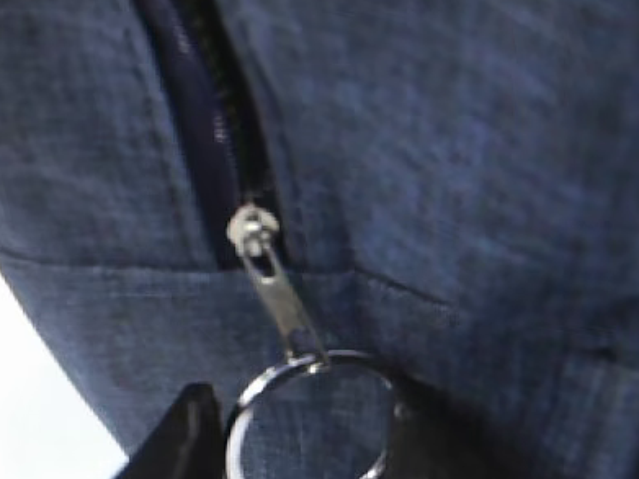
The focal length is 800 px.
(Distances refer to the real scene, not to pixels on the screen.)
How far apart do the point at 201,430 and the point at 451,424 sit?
0.110ft

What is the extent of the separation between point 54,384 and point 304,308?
145 millimetres

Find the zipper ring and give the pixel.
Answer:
(306,458)

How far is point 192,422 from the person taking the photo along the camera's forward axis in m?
0.104

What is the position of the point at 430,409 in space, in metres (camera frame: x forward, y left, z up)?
(0.110, -0.015, -0.023)

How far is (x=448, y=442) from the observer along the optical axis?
99mm

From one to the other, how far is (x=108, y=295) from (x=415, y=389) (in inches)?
1.97

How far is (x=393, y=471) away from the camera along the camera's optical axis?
109mm

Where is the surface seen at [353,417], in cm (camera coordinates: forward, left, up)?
(12.0, -0.5, -2.7)

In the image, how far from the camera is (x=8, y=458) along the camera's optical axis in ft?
0.701

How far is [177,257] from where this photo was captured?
0.117 meters

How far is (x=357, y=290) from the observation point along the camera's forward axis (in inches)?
4.26

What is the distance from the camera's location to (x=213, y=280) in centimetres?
11.7

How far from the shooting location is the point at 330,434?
0.399 feet
